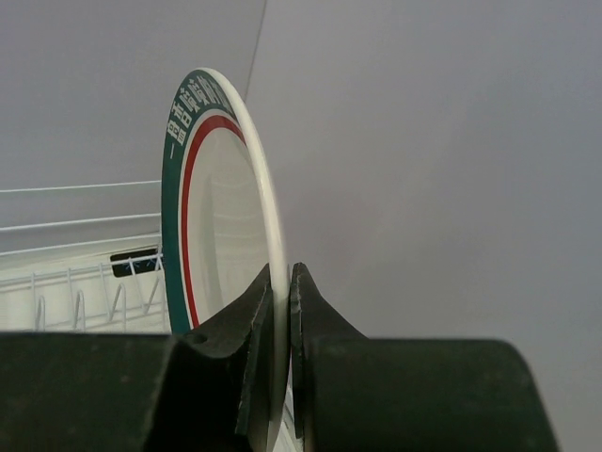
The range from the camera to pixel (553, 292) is 18 cm.
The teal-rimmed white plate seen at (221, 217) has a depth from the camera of 21 cm.
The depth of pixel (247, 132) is 13 cm.
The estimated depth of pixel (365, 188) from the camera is 28 cm.
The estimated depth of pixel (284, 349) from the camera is 11 cm.
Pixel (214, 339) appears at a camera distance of 7 cm.
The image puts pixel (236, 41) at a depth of 37 cm.
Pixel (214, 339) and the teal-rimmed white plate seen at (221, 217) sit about 15 cm from each other.
